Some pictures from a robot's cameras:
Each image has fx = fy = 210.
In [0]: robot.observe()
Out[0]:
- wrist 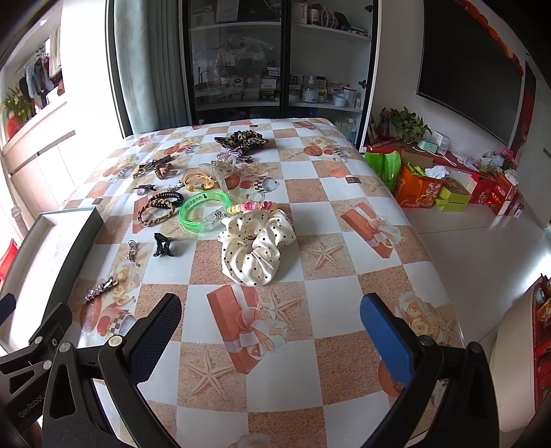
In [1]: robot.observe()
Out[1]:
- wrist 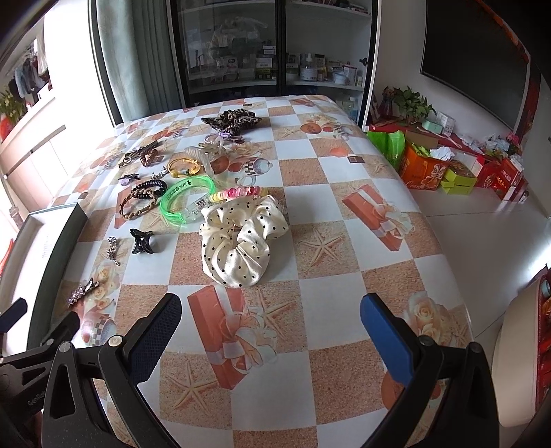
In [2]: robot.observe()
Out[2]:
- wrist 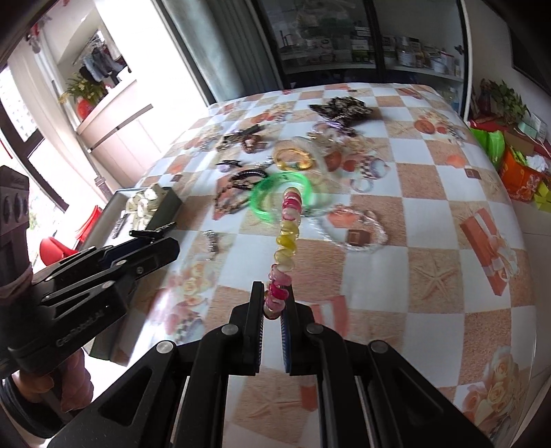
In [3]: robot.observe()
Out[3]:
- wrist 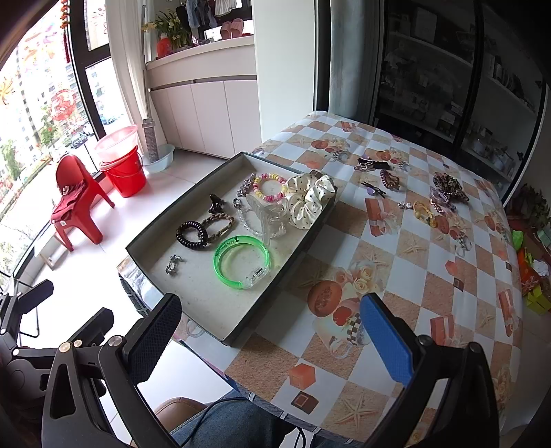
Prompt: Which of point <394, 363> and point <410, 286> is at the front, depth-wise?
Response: point <394, 363>

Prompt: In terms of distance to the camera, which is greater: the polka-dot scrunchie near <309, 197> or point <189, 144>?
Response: point <189, 144>

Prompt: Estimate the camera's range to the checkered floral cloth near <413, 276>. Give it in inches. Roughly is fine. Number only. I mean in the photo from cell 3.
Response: 11

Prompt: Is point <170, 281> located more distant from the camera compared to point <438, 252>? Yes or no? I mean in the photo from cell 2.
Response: yes

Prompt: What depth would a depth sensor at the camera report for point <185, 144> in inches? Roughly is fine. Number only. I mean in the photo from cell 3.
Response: 60

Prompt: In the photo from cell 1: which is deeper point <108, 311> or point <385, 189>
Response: point <385, 189>

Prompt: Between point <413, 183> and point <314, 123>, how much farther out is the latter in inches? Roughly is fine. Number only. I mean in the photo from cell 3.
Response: 7

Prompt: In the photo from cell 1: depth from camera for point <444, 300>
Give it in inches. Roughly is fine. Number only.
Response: 6

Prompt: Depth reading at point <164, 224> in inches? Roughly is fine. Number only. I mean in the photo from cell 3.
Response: 13

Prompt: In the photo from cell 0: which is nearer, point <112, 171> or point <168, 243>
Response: point <168, 243>

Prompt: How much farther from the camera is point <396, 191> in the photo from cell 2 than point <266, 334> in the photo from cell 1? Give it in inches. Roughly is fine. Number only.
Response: 2

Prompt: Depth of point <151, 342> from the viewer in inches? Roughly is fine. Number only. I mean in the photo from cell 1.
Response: 3

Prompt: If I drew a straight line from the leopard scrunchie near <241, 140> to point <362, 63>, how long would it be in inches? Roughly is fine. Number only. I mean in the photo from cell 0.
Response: 38

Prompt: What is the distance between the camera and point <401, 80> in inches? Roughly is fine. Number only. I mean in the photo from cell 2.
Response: 24

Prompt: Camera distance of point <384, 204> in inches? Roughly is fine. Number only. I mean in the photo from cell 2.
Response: 8

